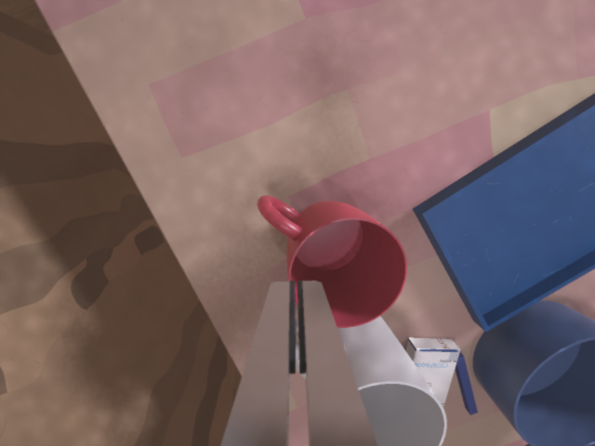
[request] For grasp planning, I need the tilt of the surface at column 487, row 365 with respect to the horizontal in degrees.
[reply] 87
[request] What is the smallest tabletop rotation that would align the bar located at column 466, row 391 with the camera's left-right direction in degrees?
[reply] 69
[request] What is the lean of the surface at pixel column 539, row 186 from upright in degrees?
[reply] 90
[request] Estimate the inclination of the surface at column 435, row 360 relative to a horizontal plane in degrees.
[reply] 0
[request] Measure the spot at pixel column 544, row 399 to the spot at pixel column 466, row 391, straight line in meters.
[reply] 0.10
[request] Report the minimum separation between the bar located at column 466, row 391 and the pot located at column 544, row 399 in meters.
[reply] 0.01
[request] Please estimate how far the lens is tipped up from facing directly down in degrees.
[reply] 17
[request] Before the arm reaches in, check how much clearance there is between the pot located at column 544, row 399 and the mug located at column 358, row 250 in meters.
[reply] 0.17
